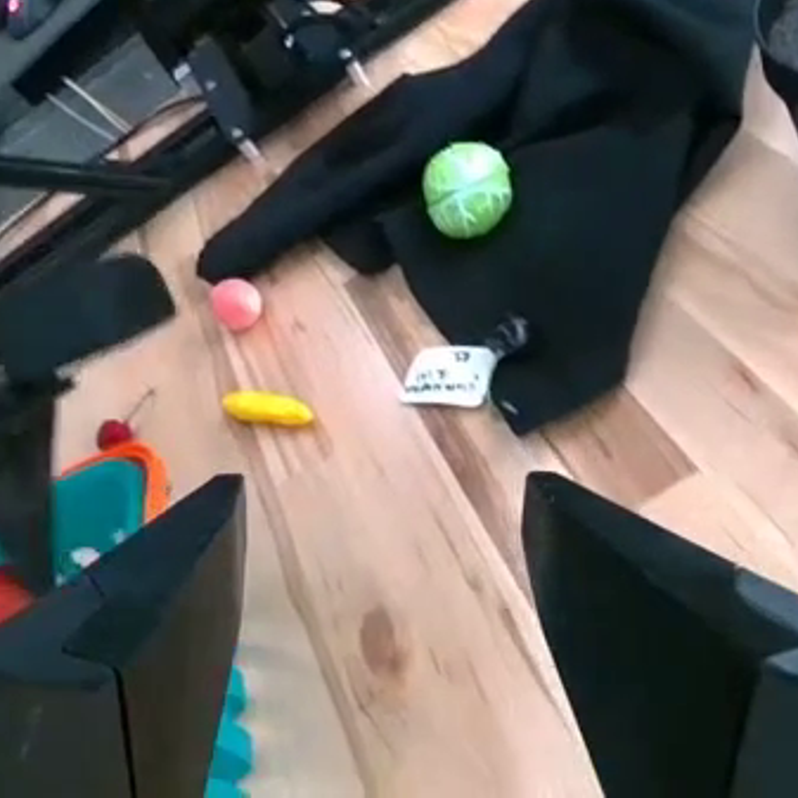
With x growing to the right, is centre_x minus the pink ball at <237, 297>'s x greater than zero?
yes
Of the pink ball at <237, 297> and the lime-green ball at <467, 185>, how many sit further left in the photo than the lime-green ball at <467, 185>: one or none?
one
